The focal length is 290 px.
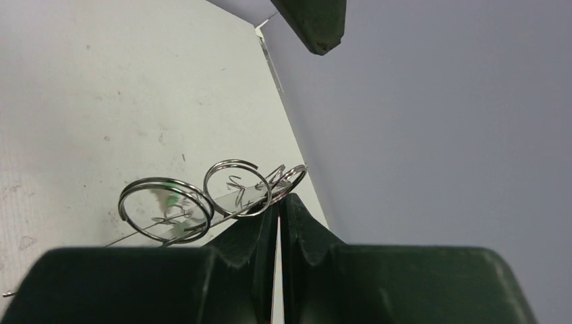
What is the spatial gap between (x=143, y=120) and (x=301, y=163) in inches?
15.61

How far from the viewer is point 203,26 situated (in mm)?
626

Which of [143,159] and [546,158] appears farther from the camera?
[546,158]

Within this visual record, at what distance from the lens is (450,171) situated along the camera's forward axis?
0.59 m

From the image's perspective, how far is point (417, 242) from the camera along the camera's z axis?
632 millimetres

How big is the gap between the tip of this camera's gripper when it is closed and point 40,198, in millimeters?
274

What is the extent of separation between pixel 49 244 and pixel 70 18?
0.984ft

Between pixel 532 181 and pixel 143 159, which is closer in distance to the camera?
pixel 143 159

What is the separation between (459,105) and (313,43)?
583mm

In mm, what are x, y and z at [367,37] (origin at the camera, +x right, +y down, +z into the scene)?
(194, -288, 678)

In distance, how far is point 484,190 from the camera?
1.823 ft

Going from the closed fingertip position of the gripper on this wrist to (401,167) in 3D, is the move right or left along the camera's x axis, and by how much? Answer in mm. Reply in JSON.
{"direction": "right", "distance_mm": 263}

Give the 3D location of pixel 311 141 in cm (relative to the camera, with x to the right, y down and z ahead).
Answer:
(7.2, -5.3, 77.8)

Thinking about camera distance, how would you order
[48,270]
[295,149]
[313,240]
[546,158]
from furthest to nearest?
[295,149] > [546,158] > [313,240] > [48,270]

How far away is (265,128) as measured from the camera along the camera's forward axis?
0.66m

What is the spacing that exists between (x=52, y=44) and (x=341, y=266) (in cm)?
45.9

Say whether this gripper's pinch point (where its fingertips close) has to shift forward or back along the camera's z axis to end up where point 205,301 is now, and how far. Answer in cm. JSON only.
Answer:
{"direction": "back", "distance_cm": 11.1}

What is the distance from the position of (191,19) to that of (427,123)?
1.757 feet

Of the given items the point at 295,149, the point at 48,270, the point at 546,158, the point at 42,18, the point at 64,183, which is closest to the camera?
the point at 48,270

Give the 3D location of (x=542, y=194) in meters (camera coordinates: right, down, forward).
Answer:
(0.453, 0.057, 0.506)

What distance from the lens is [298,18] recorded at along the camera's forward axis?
0.10 m

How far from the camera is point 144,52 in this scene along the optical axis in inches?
18.35

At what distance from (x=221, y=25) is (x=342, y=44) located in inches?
11.51

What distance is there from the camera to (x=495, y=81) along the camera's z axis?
538mm

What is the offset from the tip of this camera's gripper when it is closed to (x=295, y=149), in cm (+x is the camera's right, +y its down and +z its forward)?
(3.2, -4.8, 58.1)

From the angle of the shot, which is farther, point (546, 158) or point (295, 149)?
point (295, 149)

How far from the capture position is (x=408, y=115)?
63.3 cm
